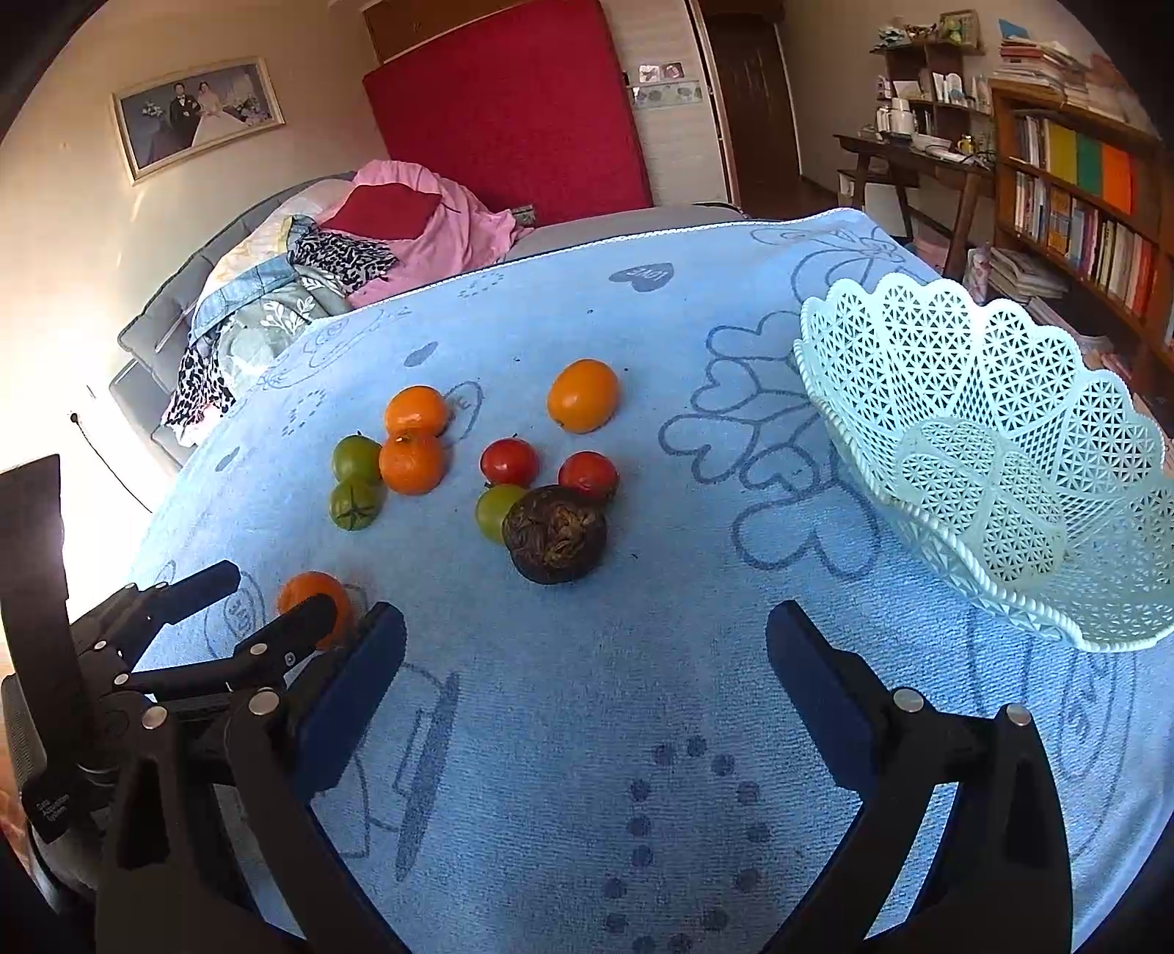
is the rough dark fruit at column 556, row 531 more than 0.07 m across
Answer:
no
Quick one: in the image, is the cloth at column 588, row 763 down or up from the rough dark fruit at column 556, row 531?
Answer:
down
